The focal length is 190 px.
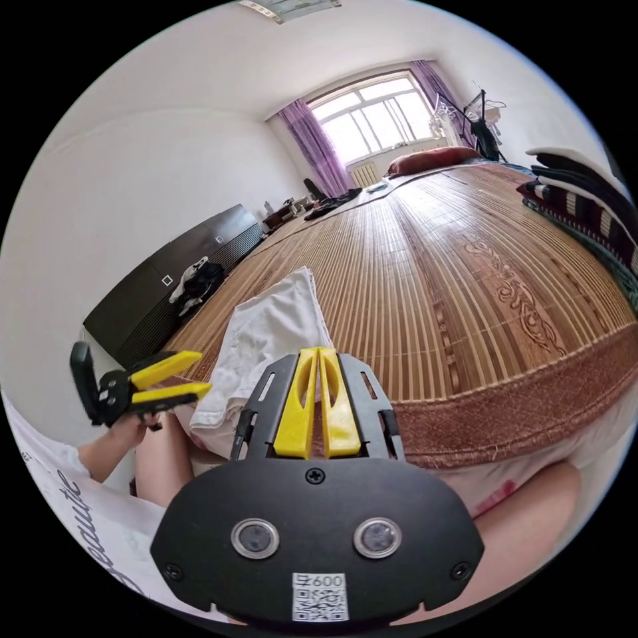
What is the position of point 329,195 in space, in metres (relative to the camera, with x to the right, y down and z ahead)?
(0.238, -2.936, 3.591)

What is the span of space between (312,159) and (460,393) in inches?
184.10

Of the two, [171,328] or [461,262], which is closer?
[461,262]

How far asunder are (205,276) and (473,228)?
1534 mm

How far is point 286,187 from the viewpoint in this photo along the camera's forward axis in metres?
3.026

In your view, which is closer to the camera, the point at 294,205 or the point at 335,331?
the point at 335,331

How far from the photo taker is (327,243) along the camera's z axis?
758 mm

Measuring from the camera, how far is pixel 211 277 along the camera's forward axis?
1.281m

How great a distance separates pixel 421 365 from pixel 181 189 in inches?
105.74

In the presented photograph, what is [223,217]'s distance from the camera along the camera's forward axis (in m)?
1.945

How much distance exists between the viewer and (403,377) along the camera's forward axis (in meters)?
0.224

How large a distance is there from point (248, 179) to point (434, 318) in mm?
3350

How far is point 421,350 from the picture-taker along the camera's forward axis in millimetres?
235

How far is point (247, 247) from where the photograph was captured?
7.229 ft

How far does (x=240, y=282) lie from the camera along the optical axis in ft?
3.379

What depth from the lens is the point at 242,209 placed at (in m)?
2.169

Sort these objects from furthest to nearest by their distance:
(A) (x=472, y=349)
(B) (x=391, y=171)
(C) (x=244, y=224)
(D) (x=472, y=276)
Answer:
(C) (x=244, y=224) > (B) (x=391, y=171) > (D) (x=472, y=276) > (A) (x=472, y=349)

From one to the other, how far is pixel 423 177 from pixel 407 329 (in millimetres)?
1149

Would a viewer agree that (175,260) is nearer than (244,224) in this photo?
Yes

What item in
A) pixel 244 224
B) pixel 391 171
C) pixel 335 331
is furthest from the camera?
pixel 244 224

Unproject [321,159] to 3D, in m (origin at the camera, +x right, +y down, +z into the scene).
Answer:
(0.058, -3.542, 3.033)

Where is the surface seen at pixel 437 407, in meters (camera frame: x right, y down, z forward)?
(0.133, 0.090, 0.176)

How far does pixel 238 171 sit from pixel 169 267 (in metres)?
1.961
